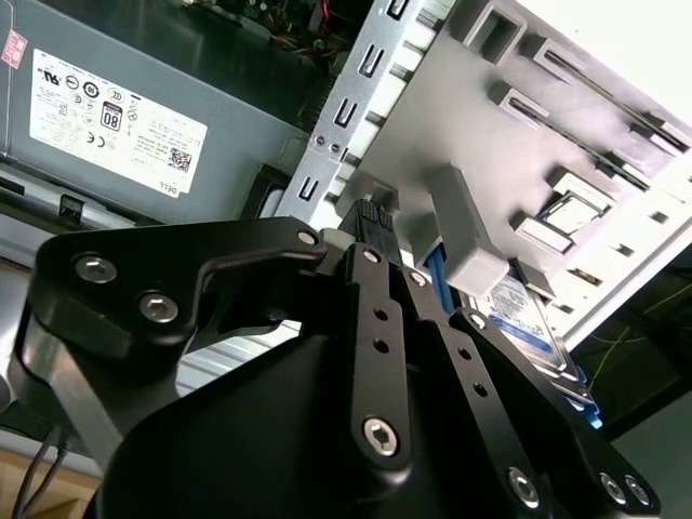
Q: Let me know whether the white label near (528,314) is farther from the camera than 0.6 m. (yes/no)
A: no
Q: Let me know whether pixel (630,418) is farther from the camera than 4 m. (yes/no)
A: no
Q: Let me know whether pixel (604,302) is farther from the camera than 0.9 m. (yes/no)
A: no
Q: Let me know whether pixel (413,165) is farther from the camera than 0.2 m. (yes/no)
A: yes
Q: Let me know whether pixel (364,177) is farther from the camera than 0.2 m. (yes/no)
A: yes
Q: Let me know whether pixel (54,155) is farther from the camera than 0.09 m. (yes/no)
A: yes
